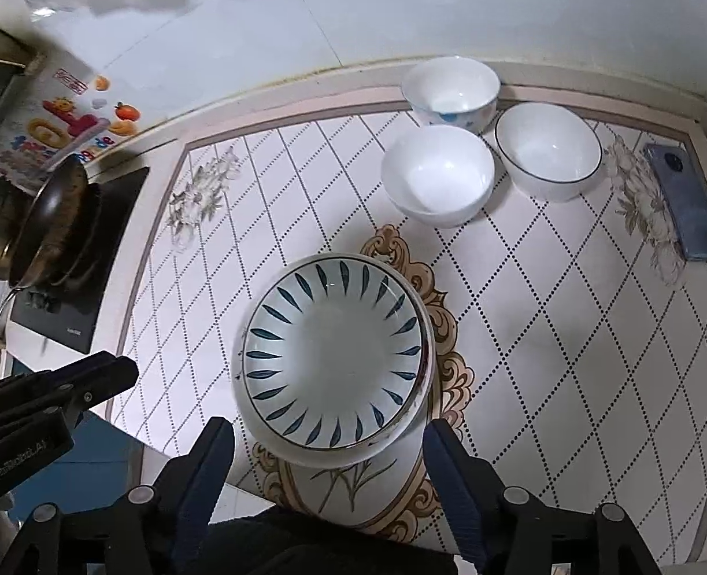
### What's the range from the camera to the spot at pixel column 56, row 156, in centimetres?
Approx. 67.5 centimetres

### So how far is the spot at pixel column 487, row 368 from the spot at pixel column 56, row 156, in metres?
Approx. 1.086 metres

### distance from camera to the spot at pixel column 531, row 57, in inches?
Approx. 13.7 inches

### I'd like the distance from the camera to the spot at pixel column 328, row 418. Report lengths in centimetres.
Approx. 30.9 centimetres

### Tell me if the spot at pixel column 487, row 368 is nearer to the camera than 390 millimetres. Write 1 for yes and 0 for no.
1

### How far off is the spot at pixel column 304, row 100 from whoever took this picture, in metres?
Approx. 0.505 metres

